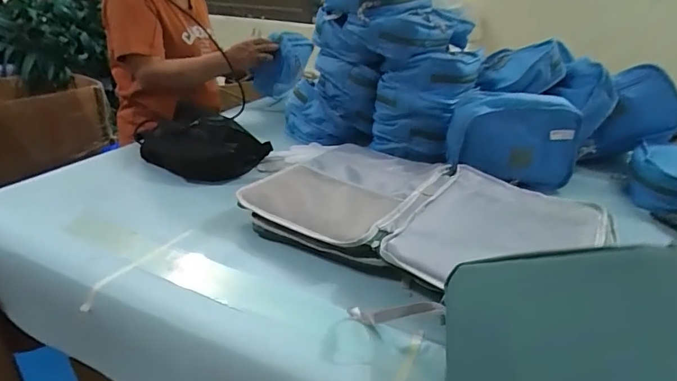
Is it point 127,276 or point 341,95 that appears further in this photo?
point 341,95

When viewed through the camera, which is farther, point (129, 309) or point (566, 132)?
point (566, 132)

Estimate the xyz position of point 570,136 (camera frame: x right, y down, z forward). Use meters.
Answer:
(0.383, -0.089, 0.714)

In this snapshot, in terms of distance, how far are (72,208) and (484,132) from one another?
0.655 meters

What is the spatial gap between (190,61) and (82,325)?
2.439 ft

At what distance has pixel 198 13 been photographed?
1.134 metres

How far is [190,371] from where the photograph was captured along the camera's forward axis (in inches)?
17.50

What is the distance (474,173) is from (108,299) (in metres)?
0.535

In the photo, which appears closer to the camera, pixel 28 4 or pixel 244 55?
pixel 244 55

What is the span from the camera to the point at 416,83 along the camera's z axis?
2.643ft

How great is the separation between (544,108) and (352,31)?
0.365m

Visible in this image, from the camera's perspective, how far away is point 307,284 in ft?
1.722

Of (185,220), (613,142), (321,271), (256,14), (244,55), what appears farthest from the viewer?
(256,14)

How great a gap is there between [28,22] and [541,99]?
1565mm

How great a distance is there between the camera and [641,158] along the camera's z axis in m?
0.743

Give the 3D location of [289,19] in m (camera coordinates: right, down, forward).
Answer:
(-0.295, -1.034, 2.621)

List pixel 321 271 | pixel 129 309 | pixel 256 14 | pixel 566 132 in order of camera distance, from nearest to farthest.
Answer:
pixel 129 309
pixel 321 271
pixel 566 132
pixel 256 14

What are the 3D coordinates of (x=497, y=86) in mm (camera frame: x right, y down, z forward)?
(304, -199, 825)

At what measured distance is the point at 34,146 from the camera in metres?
1.279

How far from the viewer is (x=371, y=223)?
0.558 metres

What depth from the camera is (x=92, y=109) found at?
4.579 ft

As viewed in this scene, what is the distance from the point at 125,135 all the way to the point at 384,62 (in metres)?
0.745

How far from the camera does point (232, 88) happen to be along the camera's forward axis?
1678 mm
